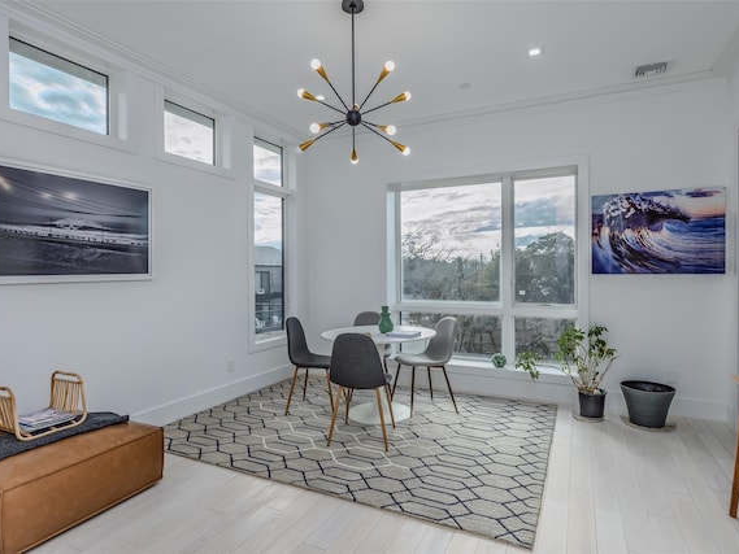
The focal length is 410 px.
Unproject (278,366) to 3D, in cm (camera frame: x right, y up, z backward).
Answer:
(-108, -107, -488)

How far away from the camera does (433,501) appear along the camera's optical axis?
7.54 feet

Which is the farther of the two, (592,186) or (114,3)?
(592,186)

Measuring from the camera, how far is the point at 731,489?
2.11 meters

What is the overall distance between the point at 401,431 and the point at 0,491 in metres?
2.42

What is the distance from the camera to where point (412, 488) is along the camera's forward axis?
2441mm

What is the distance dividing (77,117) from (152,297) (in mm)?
1466

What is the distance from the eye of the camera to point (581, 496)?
7.64 ft

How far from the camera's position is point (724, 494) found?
2271 mm

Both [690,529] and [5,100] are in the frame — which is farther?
[5,100]

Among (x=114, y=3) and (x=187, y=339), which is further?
(x=187, y=339)

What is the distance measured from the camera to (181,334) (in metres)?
3.74

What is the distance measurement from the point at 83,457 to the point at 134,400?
1.22m

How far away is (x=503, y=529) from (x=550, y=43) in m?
3.23

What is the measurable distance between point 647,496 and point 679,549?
0.48 meters

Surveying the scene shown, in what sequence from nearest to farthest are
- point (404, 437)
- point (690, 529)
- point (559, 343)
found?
point (690, 529) → point (404, 437) → point (559, 343)

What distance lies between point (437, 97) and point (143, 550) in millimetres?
4042

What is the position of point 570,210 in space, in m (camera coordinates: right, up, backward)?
(2.06, 0.68, -4.10)

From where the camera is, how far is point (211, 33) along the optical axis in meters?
2.95

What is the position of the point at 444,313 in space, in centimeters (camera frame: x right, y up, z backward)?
(86, -41, -461)

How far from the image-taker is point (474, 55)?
3173 mm

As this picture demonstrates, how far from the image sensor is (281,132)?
15.8ft

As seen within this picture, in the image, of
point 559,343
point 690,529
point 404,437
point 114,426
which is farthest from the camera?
point 559,343
